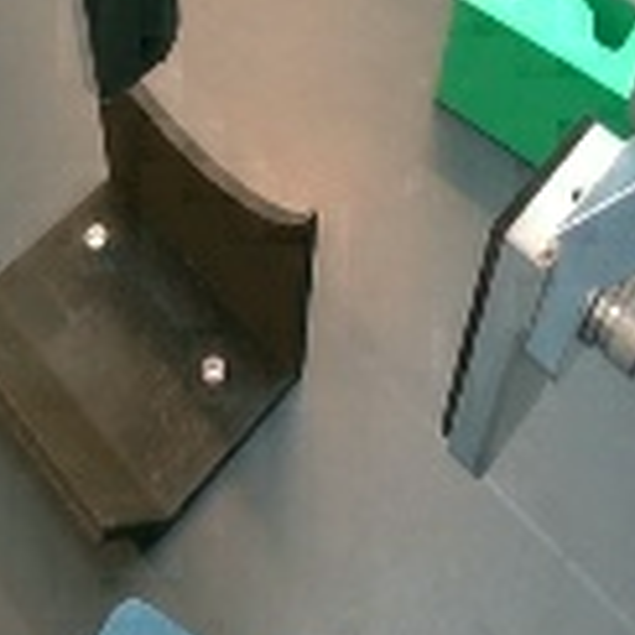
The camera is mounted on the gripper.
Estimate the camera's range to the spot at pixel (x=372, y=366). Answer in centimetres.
About 35.0 centimetres from the camera.

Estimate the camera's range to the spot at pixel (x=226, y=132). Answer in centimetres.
About 40.8 centimetres from the camera.

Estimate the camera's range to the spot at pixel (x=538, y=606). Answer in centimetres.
About 30.5 centimetres from the camera.

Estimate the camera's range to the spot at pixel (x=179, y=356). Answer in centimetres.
About 33.6 centimetres from the camera.

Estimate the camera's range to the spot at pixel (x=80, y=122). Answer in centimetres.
About 40.4 centimetres from the camera.

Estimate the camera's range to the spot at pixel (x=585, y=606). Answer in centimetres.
About 30.7 centimetres from the camera.

